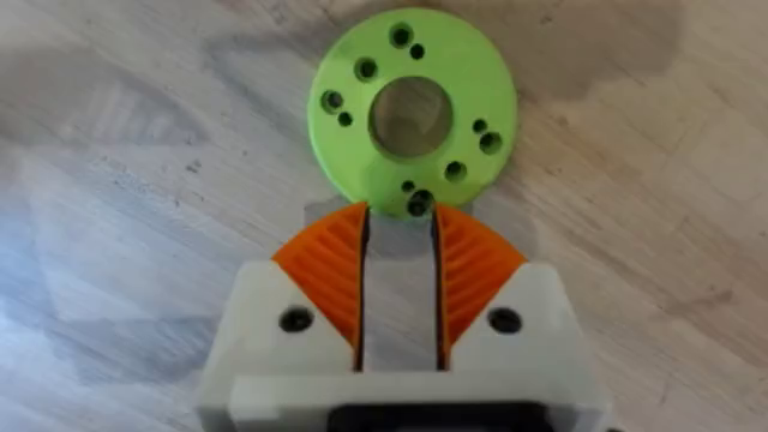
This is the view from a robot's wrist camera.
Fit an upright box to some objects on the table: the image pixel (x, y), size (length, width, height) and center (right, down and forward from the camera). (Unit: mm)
green plastic ring: [441, 47], [87, 85, 20], [12, -45, 197] mm

